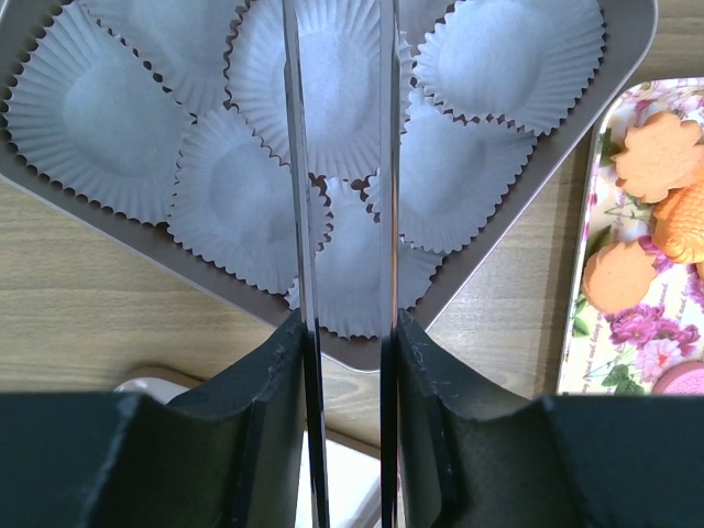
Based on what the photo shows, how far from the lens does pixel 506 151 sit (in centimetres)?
19.8

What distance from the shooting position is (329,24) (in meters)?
0.184

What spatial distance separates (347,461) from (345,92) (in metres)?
0.219

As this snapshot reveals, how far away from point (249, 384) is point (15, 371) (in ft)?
0.741

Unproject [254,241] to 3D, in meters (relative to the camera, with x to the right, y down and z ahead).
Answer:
(-0.051, -0.013, 0.215)

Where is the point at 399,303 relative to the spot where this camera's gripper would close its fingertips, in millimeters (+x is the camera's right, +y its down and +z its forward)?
(23, 0, 61)

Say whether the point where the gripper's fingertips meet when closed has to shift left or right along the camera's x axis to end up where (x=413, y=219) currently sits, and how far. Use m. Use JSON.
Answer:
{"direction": "right", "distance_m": 0.029}

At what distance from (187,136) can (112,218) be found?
44 millimetres

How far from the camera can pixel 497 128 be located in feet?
0.628

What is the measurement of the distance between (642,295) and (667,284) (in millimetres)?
30

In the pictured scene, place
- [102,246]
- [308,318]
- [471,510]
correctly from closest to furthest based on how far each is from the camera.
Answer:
1. [471,510]
2. [308,318]
3. [102,246]

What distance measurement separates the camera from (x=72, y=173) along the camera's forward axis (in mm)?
174

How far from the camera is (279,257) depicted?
0.212 m

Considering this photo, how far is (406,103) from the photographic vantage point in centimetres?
17.5

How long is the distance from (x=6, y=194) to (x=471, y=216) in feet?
0.719

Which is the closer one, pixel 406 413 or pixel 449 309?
pixel 406 413

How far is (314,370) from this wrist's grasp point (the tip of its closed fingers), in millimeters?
32

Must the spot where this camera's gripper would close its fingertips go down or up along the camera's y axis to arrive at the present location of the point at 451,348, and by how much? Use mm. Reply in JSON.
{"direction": "down", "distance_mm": 31}

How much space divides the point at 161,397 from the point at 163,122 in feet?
0.494

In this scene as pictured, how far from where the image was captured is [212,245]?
7.82 inches

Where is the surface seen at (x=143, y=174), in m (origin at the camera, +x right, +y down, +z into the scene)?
(-0.099, -0.043, 0.198)

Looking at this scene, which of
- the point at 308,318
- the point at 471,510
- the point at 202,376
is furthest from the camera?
the point at 202,376

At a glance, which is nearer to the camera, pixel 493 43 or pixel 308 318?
pixel 308 318

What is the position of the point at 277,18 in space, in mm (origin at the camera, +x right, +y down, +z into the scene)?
(-32, -102, 175)

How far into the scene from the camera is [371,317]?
0.215 meters

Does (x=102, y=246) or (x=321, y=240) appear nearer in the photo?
(x=321, y=240)

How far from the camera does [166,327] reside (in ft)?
0.770
